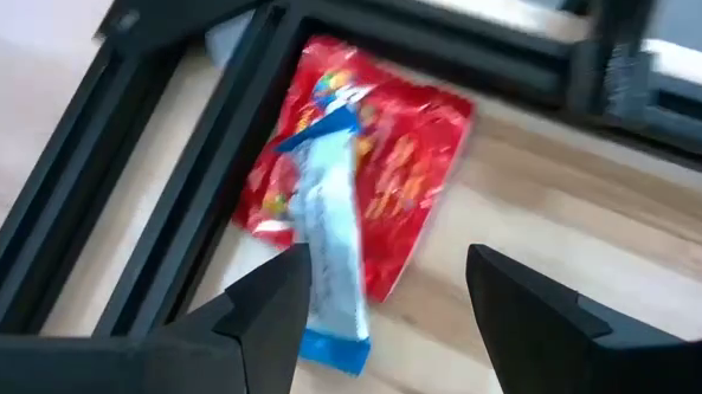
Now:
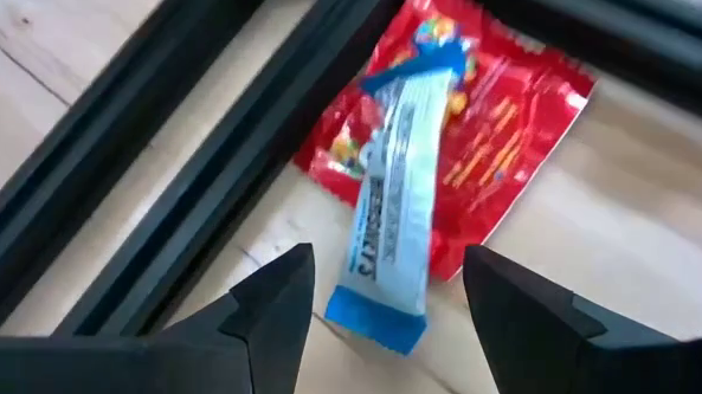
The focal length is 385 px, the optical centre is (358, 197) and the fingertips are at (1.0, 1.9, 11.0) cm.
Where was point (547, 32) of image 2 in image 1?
[427, 66]
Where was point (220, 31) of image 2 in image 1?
[140, 105]
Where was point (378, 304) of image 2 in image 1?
[324, 334]
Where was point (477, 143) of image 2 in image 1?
[387, 177]
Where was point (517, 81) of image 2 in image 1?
[410, 116]
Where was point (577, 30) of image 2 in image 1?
[449, 65]
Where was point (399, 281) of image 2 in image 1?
[340, 313]
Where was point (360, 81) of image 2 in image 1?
[275, 142]
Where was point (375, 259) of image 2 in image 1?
[318, 297]
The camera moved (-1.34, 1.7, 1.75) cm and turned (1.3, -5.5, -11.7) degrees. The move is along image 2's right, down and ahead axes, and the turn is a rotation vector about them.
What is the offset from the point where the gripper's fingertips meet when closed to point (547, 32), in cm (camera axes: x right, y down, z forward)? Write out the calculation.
Match in image 1: (427, 66)
Lens distortion: small
With the camera's turn undone = (427, 66) rotated by (-1.3, 5.5, 11.7) degrees = (490, 93)
Shift in y = 93 - 32 = 61 px
Pixels from centre = 93 - 197 = -104 px
Depth = (focal length × move down - pixels from centre × move ahead) / shift = (385 × 1.7 - (-104) × 1.75) / 61 = (654.5 - (-182)) / 61 = 836.5 / 61 = 13.7 cm
Right of the camera = (x - centre x) × depth / focal length = (547 - 358) × 13.7 / 385 = 6.7 cm
Down from the camera = (y - centre y) × depth / focal length = (32 - 197) × 13.7 / 385 = -5.9 cm
Offset = (right, down, depth) - fingertips = (6.7, -5.9, 13.7) - (1.0, 1.9, 11.0) = (5.7, -7.8, 2.7) cm
Would closing now pinch that exact spot? no
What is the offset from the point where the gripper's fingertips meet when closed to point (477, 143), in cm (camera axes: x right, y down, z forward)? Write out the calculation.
Match in image 1: (387, 177)
Lens distortion: small
With the camera's turn undone = (387, 177) rotated by (-1.3, 5.5, 11.7) degrees = (427, 196)
Shift in y = 196 - 143 = 53 px
Pixels from centre = 196 - 197 = -1 px
Depth = (focal length × move down - pixels from centre × move ahead) / shift = (385 × 1.7 - (-1) × 1.75) / 53 = (654.5 - (-1.75)) / 53 = 656.25 / 53 = 12.4 cm
Right of the camera = (x - centre x) × depth / focal length = (477 - 358) × 12.4 / 385 = 3.8 cm
Down from the camera = (y - centre y) × depth / focal length = (143 - 197) × 12.4 / 385 = -1.7 cm
Offset = (right, down, depth) - fingertips = (3.8, -1.7, 12.4) - (1.0, 1.9, 11.0) = (2.8, -3.6, 1.4) cm
Would closing now pinch that exact spot? no
